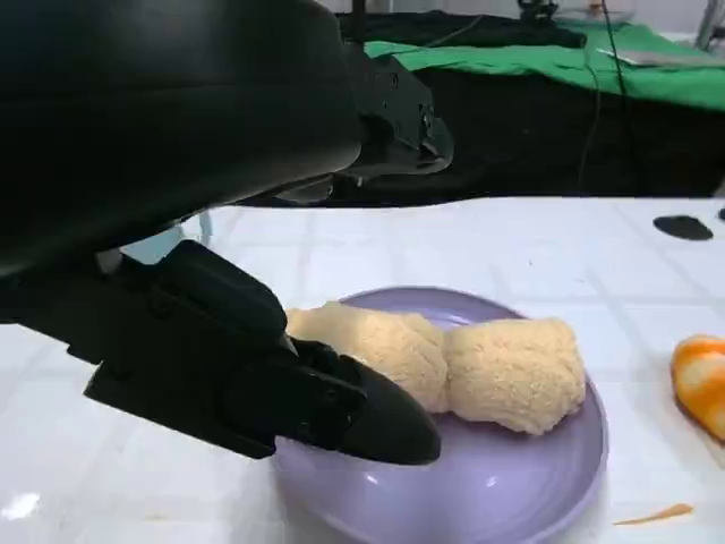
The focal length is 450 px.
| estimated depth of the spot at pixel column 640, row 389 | 28.8 centimeters |
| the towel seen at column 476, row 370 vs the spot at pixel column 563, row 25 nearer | The towel seen at column 476, row 370 |
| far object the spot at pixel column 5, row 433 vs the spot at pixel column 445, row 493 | The spot at pixel column 5, row 433 |
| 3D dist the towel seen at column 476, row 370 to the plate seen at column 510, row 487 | 6.2 centimeters |
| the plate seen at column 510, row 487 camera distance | 22.8 centimeters |
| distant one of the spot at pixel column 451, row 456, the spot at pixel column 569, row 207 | The spot at pixel column 569, row 207 |
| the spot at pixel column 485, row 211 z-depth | 51.2 centimeters |
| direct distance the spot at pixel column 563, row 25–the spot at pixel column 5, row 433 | 129.1 centimeters |
